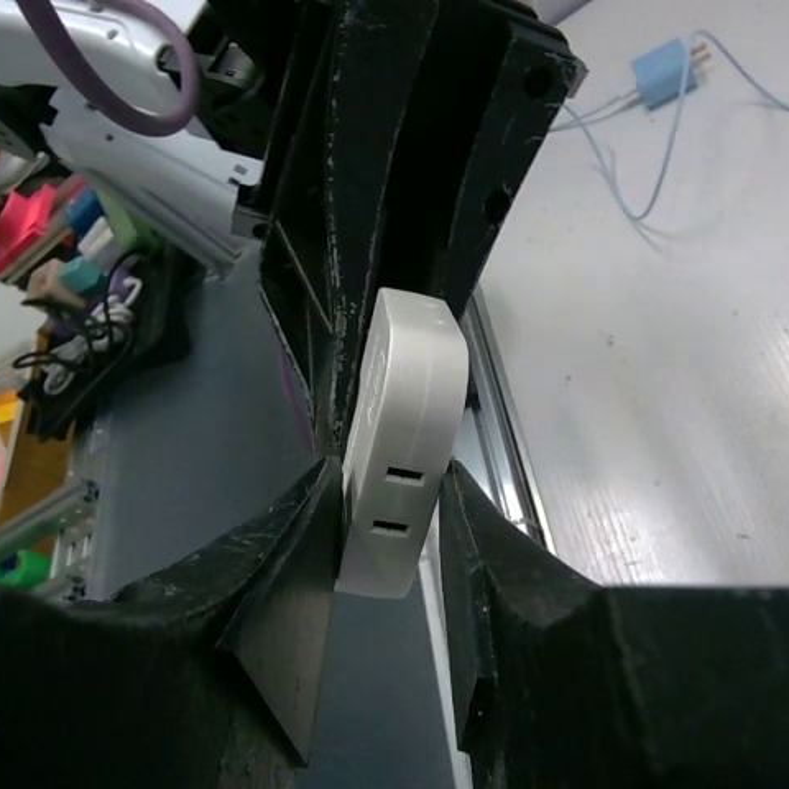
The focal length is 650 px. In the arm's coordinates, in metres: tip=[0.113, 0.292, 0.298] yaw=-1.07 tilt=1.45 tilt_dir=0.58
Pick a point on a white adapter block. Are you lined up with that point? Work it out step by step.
White adapter block: at (416, 360)
Spot straight below the gripper: (389, 471)
Error right in the image ≈ 0.023 m
Error up in the image ≈ 0.009 m
Image right, in the arm's axes = (cos(yaw), sin(yaw)) = (cos(-1.07), sin(-1.07)) = (0.480, -0.877)
Image up, in the arm's axes = (-sin(yaw), cos(yaw)) = (0.877, 0.480)
Move = error right × image right + error up × image up = 0.023 × (0.480, -0.877) + 0.009 × (0.877, 0.480) = (0.019, -0.016) m
New position = tip + move = (0.113, 0.292) + (0.019, -0.016) = (0.132, 0.276) m
Length of the move = √(0.019² + (-0.016)²) = 0.025 m
Lined up (within 0.02 m)? 0.025 ≥ 0.02, so no
